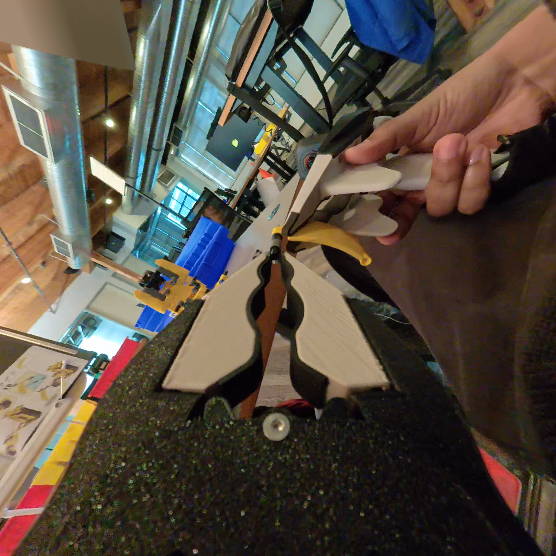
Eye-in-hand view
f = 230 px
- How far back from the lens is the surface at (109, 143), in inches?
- About 177 inches from the camera.
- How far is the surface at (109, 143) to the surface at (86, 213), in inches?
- Best guess: 66 inches.
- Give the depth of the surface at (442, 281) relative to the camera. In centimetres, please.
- Maybe 16 centimetres.
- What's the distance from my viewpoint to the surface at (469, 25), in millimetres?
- That's 1624 millimetres.
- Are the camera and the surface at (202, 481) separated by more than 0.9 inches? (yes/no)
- yes
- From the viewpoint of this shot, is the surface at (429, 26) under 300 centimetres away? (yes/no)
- yes
